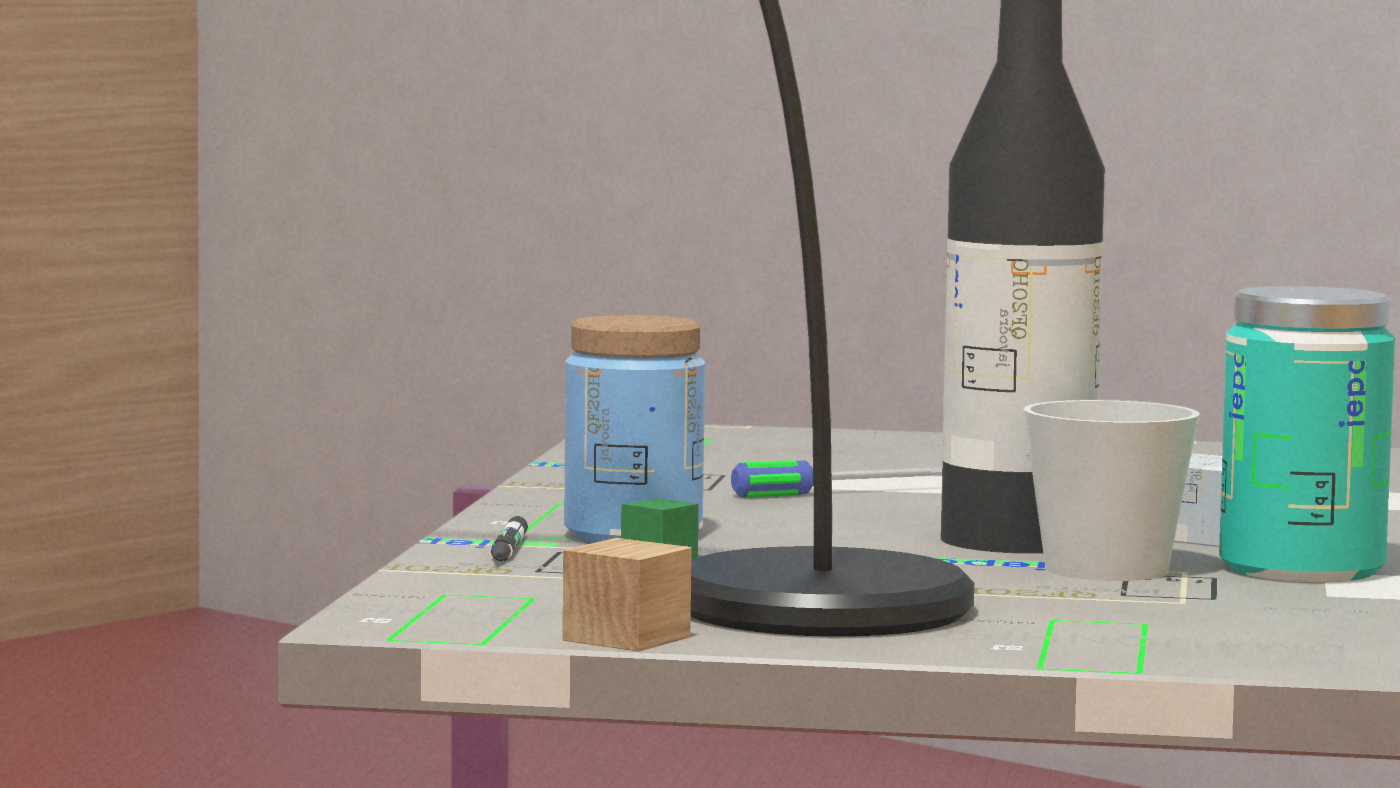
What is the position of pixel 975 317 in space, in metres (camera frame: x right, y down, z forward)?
(0.134, -0.037, 1.692)

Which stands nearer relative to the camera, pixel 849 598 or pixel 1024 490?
pixel 849 598

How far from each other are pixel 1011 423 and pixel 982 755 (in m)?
2.83

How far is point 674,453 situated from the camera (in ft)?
5.57

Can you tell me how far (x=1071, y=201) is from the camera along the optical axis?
5.513ft

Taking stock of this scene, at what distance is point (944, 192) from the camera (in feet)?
14.56

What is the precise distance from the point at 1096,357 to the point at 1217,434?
2.54 m

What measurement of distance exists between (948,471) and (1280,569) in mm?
180

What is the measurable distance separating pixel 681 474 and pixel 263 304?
3633mm

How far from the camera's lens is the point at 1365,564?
1.63 metres

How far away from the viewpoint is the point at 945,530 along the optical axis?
1.72 metres

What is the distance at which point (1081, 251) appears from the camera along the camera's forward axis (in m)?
1.69

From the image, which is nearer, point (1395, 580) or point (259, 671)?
point (1395, 580)

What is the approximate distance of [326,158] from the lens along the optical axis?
16.919 feet

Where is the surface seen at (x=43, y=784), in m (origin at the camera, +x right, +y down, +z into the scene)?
(-0.799, 0.475, 4.247)

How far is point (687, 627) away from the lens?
1470 mm

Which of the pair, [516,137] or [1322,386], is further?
[516,137]

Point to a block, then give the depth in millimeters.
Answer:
[626, 594], 1441 millimeters
